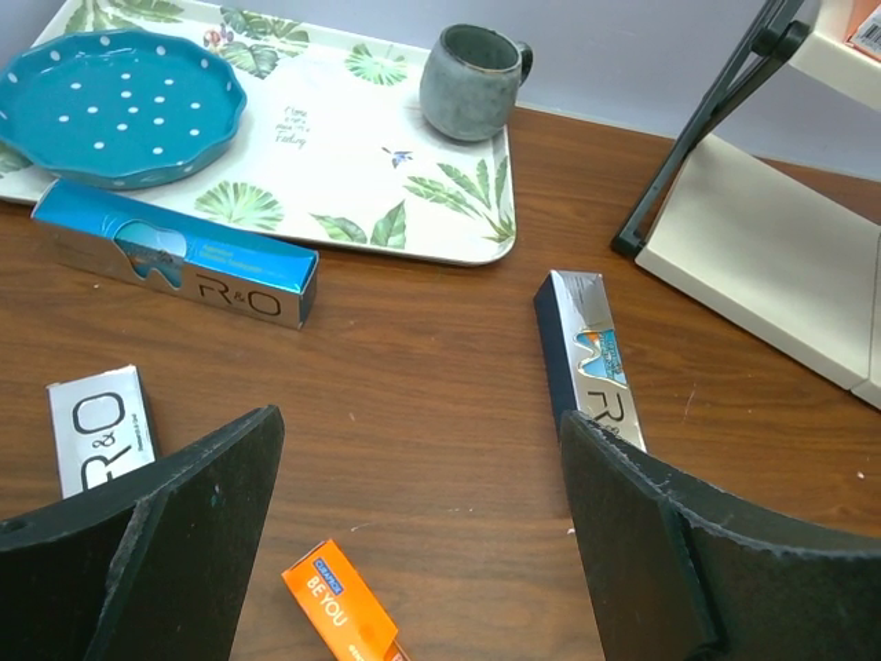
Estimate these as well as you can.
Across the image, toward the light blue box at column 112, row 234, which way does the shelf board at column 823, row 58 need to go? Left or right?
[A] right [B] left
[B]
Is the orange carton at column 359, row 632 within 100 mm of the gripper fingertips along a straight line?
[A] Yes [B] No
[B]
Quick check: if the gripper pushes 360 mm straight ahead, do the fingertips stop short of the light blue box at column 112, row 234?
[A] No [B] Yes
[A]
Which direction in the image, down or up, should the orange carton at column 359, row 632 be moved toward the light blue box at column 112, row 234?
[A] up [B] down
[A]
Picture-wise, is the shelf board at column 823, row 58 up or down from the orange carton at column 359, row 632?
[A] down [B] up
[B]
